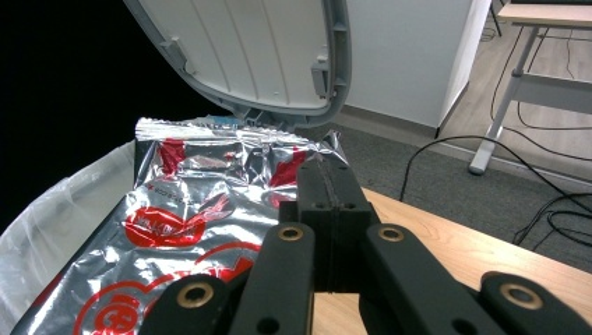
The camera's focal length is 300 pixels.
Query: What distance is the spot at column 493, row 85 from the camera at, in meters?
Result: approximately 2.264m
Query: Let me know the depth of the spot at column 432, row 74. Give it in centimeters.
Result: approximately 159.5cm
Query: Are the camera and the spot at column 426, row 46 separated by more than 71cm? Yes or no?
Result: yes
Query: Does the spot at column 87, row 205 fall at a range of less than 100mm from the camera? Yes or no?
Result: no
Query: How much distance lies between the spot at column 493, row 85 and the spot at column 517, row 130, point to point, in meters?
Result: approximately 0.647m
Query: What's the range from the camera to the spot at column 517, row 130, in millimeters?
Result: approximately 1782mm
